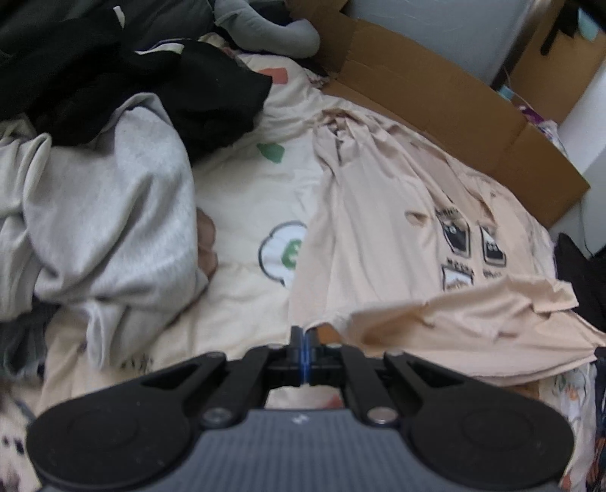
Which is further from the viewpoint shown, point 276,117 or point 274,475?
point 276,117

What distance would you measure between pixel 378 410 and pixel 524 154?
29.46 inches

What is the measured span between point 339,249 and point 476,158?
0.545 metres

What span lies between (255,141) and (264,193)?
11.9cm

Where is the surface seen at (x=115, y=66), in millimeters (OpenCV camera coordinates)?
(-243, -259, 230)

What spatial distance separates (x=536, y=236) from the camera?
1.648 feet

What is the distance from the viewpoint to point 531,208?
55.2 centimetres

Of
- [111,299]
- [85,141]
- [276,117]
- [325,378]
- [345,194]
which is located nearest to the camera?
[325,378]

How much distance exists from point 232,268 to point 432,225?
0.321 metres

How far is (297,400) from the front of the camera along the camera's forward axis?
244 millimetres

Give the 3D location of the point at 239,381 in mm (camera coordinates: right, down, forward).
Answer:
(-18, 35, 76)

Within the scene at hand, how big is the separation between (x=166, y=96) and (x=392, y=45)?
1.973 ft

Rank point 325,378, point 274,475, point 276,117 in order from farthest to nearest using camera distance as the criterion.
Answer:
1. point 276,117
2. point 325,378
3. point 274,475

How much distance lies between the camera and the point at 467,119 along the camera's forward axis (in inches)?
21.47

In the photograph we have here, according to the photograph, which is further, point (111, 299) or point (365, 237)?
point (365, 237)

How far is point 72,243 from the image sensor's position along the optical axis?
19.3 centimetres

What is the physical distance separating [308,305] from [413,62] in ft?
2.227

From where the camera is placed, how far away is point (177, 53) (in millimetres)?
272

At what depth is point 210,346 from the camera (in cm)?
26.2

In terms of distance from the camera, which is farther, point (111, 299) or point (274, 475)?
point (111, 299)

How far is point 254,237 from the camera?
0.341 m

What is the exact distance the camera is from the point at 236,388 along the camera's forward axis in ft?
0.233

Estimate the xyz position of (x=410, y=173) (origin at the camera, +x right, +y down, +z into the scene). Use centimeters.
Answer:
(19.7, -16.4, 45.4)
